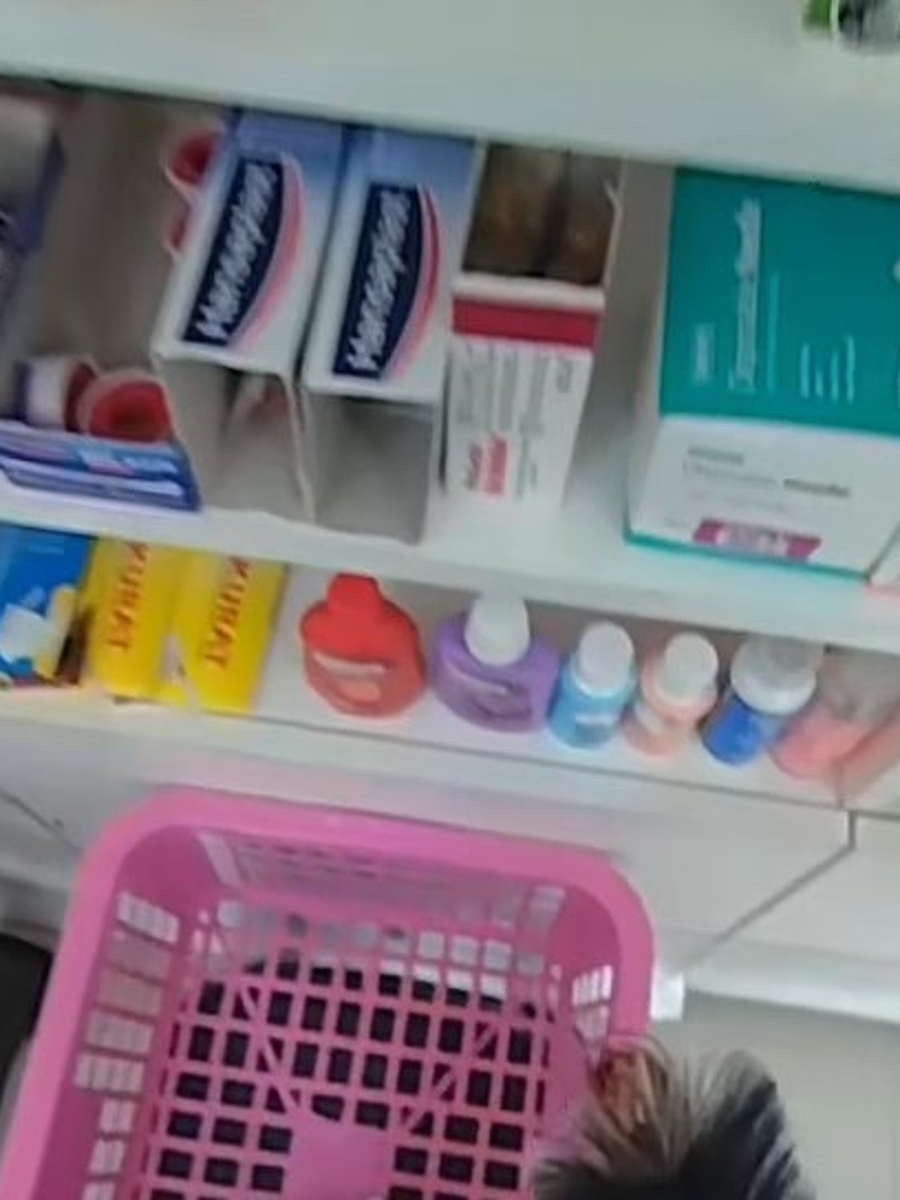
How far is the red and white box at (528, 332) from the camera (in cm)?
38.3
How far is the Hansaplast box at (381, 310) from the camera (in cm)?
40.0
